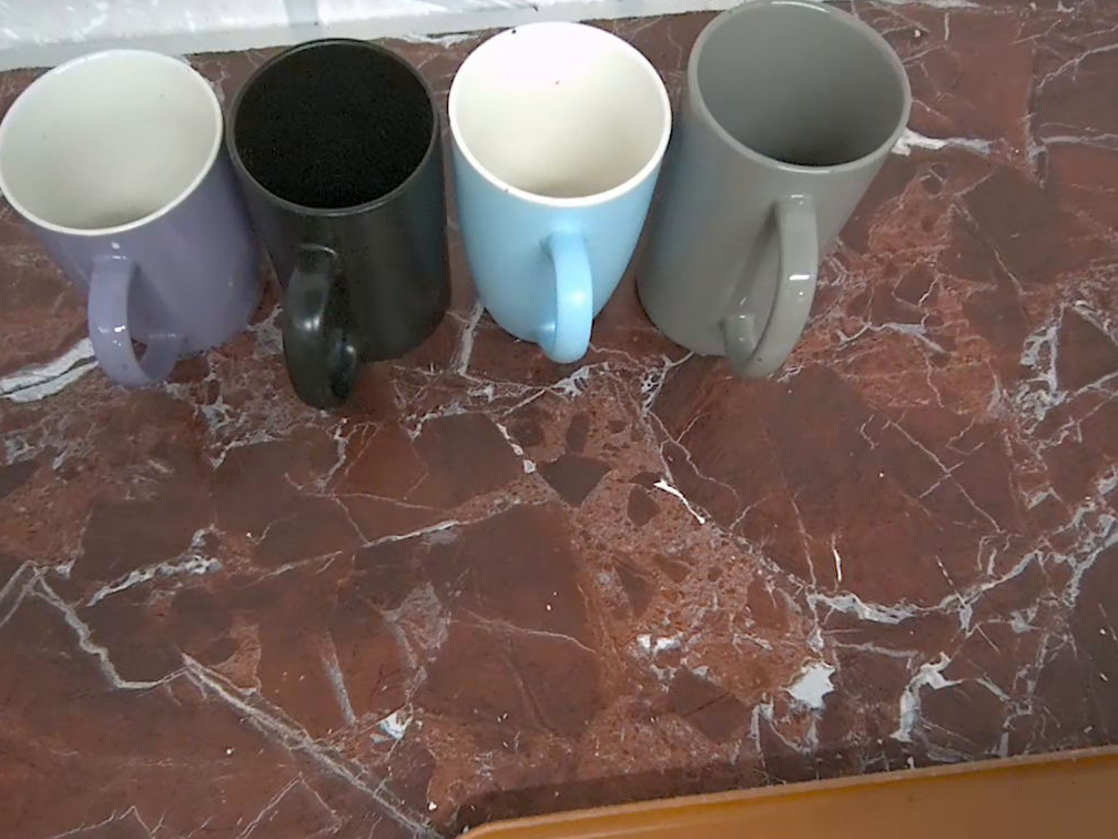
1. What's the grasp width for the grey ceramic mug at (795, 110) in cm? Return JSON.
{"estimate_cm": 7.0}
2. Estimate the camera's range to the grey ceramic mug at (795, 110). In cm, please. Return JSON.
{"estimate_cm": 30.6}
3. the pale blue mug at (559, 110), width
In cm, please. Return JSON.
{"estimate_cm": 7.3}
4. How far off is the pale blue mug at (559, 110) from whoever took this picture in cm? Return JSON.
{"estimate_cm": 31.3}
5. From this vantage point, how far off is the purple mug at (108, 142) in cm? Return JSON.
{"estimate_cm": 32.2}
